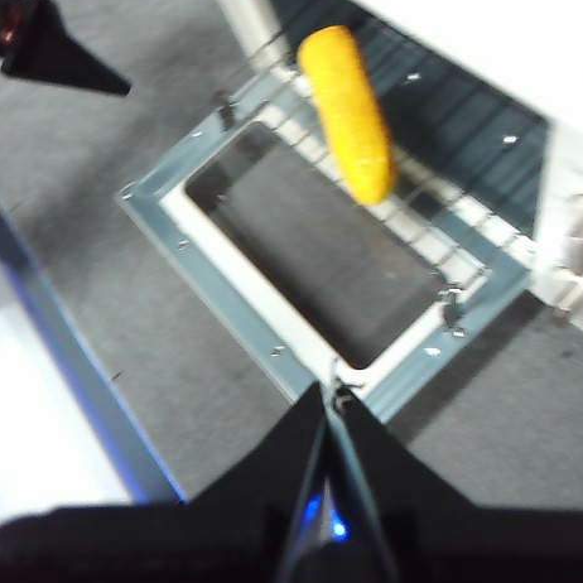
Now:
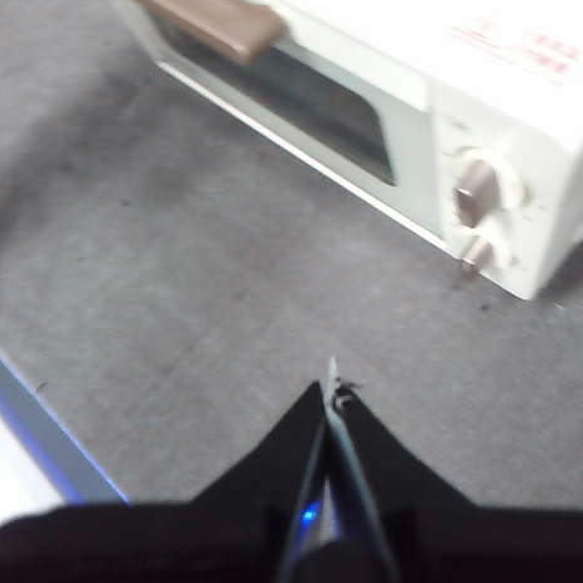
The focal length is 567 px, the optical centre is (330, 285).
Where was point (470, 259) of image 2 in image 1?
[565, 305]
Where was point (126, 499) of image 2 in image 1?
[185, 496]
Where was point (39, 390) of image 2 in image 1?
[114, 379]
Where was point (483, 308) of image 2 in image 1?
[565, 354]
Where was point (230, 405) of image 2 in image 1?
hidden
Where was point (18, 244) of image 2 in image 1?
[109, 236]
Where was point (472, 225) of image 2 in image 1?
[576, 273]
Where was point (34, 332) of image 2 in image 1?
[115, 322]
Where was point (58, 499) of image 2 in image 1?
[120, 487]
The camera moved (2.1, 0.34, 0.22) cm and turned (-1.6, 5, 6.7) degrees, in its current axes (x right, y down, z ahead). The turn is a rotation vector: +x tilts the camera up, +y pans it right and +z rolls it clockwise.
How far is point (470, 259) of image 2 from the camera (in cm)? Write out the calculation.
In image 1: (565, 305)
Lens distortion: small
With the camera's turn undone = (565, 305) rotated by (1.6, -5, -6.7) degrees = (509, 265)
Parallax in x = 509 - 470 = 39 px
Pixels from centre = 509 - 330 = 179 px
Depth = (focal length * move right - pixels from centre * move ahead) / parallax = (567 * 2.1 - 179 * 0.22) / 39 = (1190.7 - 39.38) / 39 = 1151.32 / 39 = 29.5 cm
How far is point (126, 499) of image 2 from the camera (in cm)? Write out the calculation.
In image 1: (185, 496)
Lens distortion: small
With the camera's turn undone = (185, 496) rotated by (1.6, -5, -6.7) degrees = (158, 502)
Parallax in x = 158 - 126 = 32 px
Pixels from centre = 158 - 330 = -172 px
Depth = (focal length * move right - pixels from centre * move ahead) / parallax = (567 * 2.1 - (-172) * 0.22) / 32 = (1190.7 - (-37.84)) / 32 = 1228.54 / 32 = 38.4 cm
